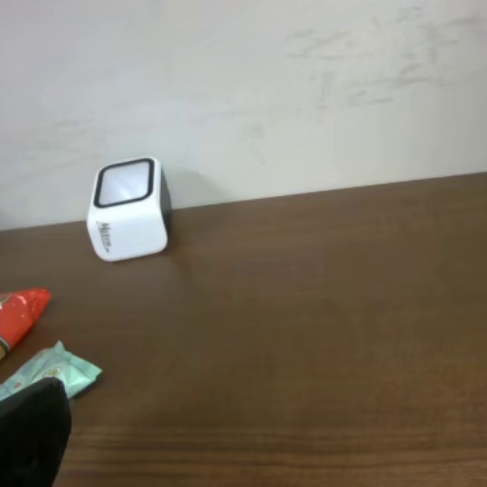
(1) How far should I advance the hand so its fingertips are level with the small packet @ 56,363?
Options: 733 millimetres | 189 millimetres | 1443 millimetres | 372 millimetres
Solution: 189 millimetres
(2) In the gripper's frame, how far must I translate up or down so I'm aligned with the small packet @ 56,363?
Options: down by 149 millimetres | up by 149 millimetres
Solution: down by 149 millimetres
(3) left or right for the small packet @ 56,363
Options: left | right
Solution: left
